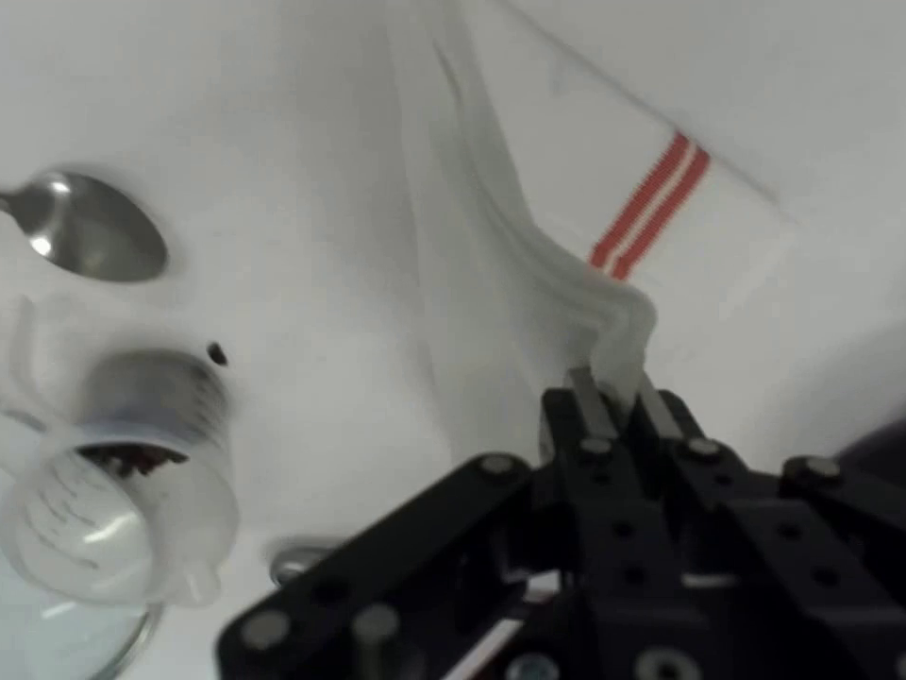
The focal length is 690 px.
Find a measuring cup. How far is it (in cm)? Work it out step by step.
Location: (119, 513)
Edges: (51, 589), (132, 347)
Apparent size = sqrt((132 - 51)**2 + (589 - 347)**2) = 255 px
True size ~ 10.7 cm
Distance from the camera = focal length * true size / apparent size = 690 * 10.7 / 255 = 29.0 cm
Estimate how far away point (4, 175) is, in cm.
27.2
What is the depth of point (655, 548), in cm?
9.5
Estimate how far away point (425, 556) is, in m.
0.099
